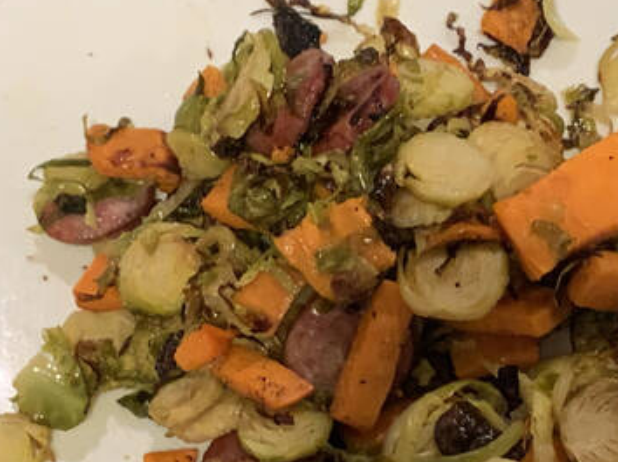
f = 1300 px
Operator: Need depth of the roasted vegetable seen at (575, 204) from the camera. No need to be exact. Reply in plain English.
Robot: The roasted vegetable seen at (575, 204) lies at roughly 12 inches from the camera.
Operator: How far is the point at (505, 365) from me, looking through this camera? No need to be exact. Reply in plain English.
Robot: From the lens, the point at (505, 365) is about 12 inches away.
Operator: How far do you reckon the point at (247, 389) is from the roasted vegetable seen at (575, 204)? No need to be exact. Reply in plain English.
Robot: Taking depth into account, the point at (247, 389) and the roasted vegetable seen at (575, 204) are 3 inches apart.
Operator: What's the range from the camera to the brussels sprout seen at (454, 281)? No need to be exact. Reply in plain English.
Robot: The camera is separated from the brussels sprout seen at (454, 281) by 12 inches.
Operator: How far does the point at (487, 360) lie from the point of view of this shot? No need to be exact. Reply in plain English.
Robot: The distance from the camera to the point at (487, 360) is 12 inches.
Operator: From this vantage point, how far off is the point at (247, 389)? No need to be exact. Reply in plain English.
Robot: The estimated depth of the point at (247, 389) from the camera is 12 inches.
